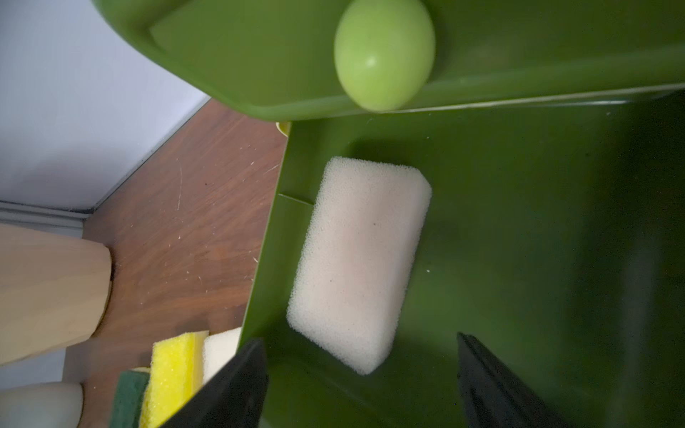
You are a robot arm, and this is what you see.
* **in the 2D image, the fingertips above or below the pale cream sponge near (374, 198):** below
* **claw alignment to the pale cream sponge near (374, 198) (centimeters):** right by 1.4; up by 2.6
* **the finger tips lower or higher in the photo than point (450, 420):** higher
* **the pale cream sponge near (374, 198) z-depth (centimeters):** 15.8
